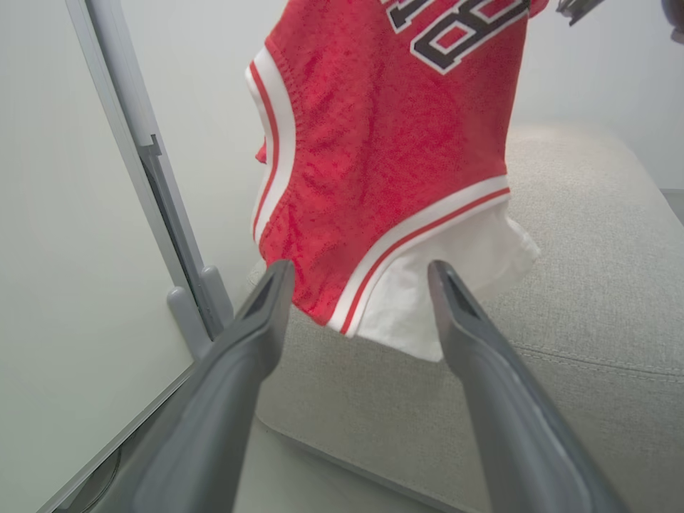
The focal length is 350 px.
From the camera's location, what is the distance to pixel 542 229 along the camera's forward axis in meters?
0.386

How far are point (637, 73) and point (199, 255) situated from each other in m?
1.287

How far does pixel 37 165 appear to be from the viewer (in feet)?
1.504

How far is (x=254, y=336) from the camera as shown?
0.262 ft

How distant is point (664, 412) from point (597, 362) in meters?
0.054

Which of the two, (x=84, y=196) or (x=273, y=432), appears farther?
(x=273, y=432)

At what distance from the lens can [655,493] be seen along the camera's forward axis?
24.3 cm

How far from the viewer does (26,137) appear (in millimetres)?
444

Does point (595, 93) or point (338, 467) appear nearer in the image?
point (338, 467)

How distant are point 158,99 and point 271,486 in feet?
2.123

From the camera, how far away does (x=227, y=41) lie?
2.228 ft

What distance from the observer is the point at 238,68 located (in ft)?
2.334

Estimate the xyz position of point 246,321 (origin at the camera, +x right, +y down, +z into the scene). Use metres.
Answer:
(-0.022, 0.015, 0.083)

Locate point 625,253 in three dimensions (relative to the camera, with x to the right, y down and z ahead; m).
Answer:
(0.292, -0.003, 0.332)

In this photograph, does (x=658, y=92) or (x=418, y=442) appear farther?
(x=658, y=92)

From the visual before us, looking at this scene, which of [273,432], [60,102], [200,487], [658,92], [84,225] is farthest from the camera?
[658,92]

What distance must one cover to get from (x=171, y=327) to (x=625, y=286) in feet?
2.261

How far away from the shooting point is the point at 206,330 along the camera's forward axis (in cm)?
74.8

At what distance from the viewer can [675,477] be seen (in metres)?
0.234

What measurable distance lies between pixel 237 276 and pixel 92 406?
336 millimetres

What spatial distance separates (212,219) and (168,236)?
99 millimetres

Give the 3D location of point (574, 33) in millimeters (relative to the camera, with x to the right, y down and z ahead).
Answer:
(674, -648, 921)

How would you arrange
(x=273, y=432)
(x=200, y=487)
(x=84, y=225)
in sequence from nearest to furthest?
(x=200, y=487)
(x=84, y=225)
(x=273, y=432)
